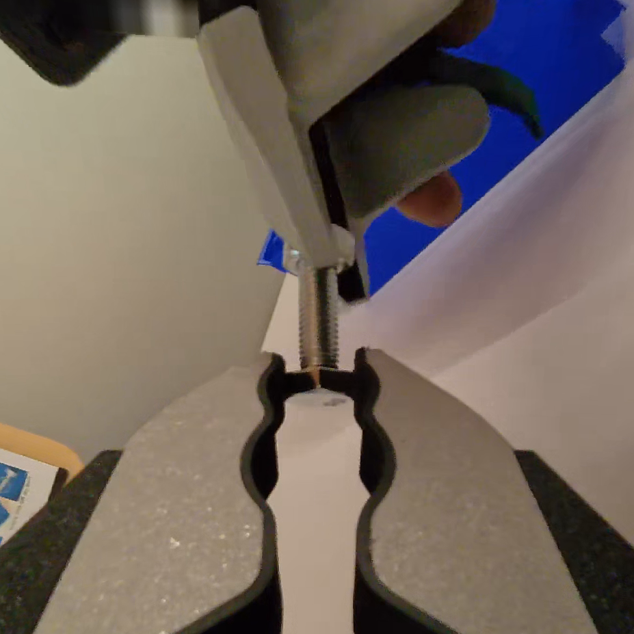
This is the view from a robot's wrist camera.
camera-to-point <594, 213> distance: 27.8 centimeters
farther item, point <103, 316> vs point <312, 565>: point <103, 316>
depth at point <296, 230>: 12.3 centimeters
point <117, 453> or point <424, 161> nearer camera: point <117, 453>
depth at point <219, 569>: 7.0 centimeters
Euclidean point <594, 213>–point <103, 316>: 60.6 centimeters
